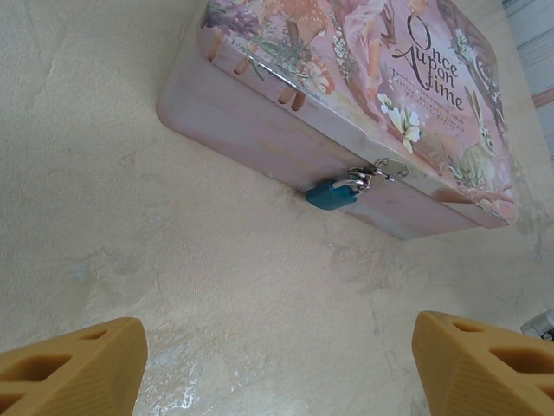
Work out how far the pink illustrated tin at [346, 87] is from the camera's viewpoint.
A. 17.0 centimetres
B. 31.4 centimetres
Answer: A
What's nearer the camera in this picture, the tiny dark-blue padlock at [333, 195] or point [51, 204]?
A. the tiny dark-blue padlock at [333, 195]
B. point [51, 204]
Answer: B
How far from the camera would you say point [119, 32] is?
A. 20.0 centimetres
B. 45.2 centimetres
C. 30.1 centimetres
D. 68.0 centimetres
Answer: A
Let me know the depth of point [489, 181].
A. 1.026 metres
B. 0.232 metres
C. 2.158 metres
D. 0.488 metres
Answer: B
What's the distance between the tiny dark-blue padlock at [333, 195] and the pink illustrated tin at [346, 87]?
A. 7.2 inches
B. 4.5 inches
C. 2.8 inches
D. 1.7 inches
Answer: C
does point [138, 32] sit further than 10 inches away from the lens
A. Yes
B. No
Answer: B
